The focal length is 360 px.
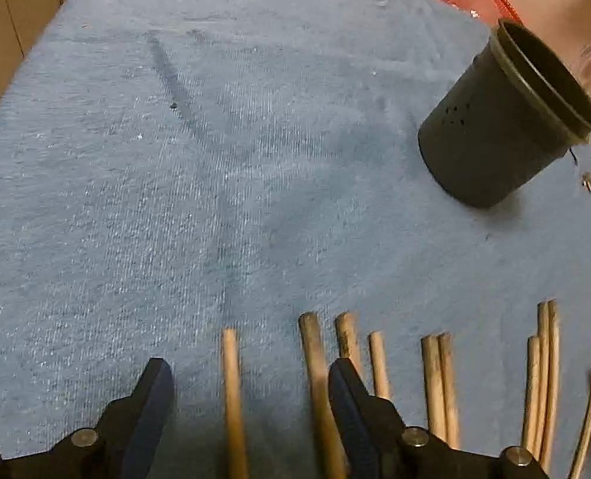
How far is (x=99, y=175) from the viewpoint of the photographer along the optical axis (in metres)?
0.152

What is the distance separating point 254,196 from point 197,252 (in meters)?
0.039

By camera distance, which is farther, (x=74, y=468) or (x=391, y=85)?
(x=391, y=85)

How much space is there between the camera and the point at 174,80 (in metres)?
0.188

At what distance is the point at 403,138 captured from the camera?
0.724ft

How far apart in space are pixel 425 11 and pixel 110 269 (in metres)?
0.403

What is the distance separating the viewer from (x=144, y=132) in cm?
16.8

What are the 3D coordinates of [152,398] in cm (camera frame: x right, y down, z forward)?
(-3.9, 4.4, 8.8)

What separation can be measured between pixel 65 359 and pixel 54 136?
11.4cm

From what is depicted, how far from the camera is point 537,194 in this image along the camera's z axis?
0.836 feet

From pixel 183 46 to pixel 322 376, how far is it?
0.678 feet

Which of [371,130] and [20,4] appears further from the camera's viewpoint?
[20,4]

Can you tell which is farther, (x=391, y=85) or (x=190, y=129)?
(x=391, y=85)

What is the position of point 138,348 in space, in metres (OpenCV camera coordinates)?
(-0.061, 0.042, 0.128)

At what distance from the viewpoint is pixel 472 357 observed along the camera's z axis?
0.571ft

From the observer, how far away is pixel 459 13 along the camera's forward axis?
0.372 meters

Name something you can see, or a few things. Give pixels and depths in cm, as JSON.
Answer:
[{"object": "dark cup", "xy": [500, 132], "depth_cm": 16.4}, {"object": "blue cloth", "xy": [147, 187], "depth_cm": 15.7}, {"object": "single chopstick", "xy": [238, 459], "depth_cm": 12.1}]

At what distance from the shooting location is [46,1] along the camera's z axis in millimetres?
936
